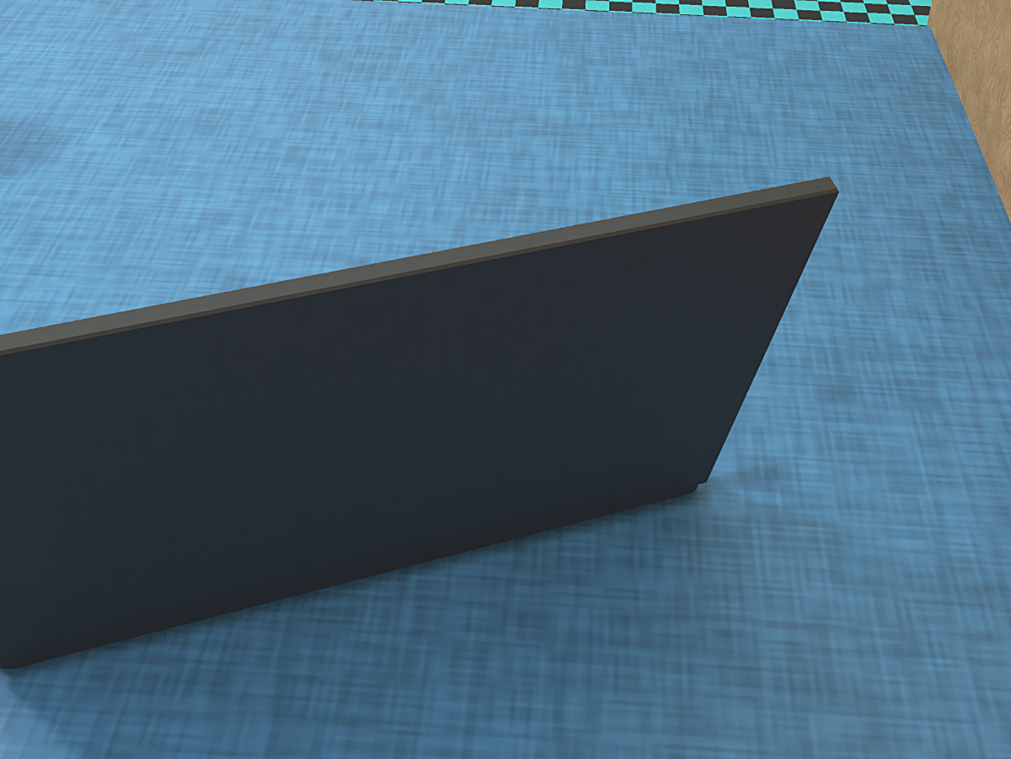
front-most of the surface at <615, 129>, the laptop at <377, 414> ... the laptop at <377, 414>
front-most of the surface at <1002, 349>, the surface at <929, 112> ... the surface at <1002, 349>
front-most of the surface at <609, 501>, the surface at <785, 175> ... the surface at <609, 501>
front-most of the surface at <748, 401>, the surface at <781, 196> ... the surface at <781, 196>
